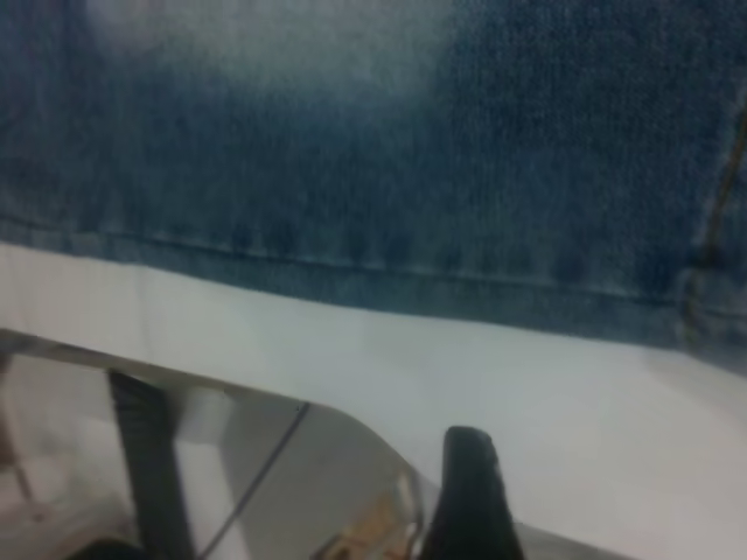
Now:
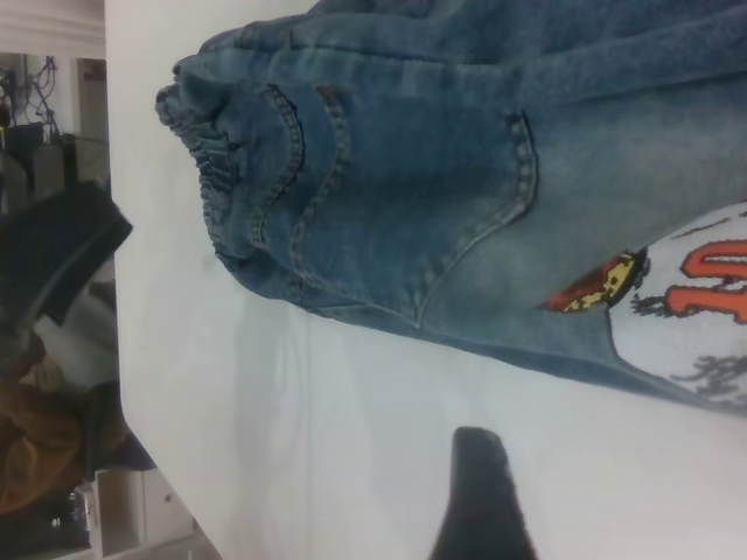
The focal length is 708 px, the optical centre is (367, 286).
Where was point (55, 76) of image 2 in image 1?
out of view
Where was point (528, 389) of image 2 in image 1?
out of view
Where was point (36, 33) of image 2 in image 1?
out of view
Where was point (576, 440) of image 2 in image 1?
out of view
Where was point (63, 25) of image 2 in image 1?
out of view
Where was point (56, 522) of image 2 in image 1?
out of view
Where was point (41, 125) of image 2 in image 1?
out of view
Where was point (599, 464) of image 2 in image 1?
out of view
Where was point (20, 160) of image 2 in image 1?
out of view
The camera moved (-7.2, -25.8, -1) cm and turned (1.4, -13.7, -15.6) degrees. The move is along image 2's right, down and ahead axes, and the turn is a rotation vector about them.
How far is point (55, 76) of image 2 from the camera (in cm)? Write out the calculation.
In image 1: out of view, so can't triangulate
Depth: about 160.6 cm
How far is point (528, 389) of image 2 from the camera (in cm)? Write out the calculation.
In image 1: out of view, so can't triangulate
Depth: about 30.3 cm
